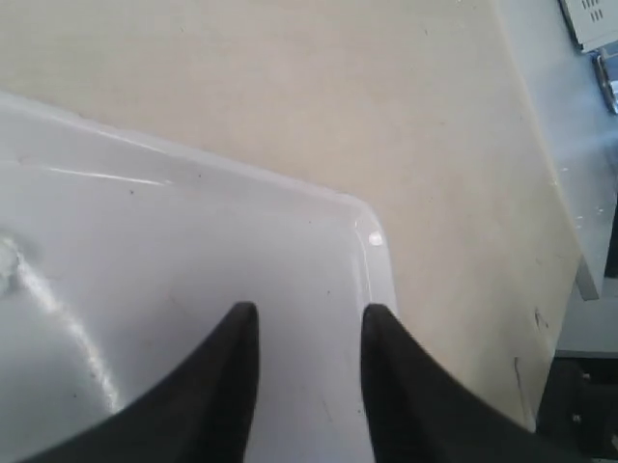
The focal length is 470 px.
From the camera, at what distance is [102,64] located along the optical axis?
0.648 feet

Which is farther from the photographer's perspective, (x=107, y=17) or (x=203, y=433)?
(x=107, y=17)

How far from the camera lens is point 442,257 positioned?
392mm

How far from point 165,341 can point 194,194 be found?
0.212 ft

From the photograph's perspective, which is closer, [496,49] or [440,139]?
[440,139]

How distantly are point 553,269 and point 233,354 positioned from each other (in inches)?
25.10

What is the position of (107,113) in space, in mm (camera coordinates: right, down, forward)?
(-81, -39, 193)

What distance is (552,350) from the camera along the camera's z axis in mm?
536

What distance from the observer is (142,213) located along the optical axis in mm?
190

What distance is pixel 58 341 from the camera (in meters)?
0.156

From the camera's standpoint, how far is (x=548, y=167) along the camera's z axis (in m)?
0.760

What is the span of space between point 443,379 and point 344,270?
19.7cm

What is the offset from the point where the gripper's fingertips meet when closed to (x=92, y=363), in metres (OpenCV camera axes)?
(-0.074, 0.020, 0.042)

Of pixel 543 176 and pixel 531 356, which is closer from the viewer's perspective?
pixel 531 356

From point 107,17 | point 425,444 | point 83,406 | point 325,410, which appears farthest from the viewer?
point 325,410

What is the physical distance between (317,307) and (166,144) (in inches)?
4.55

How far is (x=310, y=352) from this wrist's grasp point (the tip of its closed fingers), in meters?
0.128

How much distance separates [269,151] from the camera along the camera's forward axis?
26.4 cm

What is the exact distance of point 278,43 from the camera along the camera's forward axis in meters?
0.296

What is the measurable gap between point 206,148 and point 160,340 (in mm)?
92

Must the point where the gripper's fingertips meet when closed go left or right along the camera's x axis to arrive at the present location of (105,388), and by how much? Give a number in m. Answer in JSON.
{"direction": "left", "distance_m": 0.070}

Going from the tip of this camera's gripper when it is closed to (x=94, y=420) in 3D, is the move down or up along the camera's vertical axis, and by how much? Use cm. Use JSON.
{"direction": "down", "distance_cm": 3.7}

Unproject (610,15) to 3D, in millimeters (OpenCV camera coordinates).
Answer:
(789, -505, 1248)

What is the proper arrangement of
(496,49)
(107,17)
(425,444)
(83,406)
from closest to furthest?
1. (425,444)
2. (83,406)
3. (107,17)
4. (496,49)

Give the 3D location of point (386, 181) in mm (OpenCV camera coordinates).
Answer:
(59, -21, 356)

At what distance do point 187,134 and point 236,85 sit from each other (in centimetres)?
5.0

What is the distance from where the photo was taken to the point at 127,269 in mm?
180
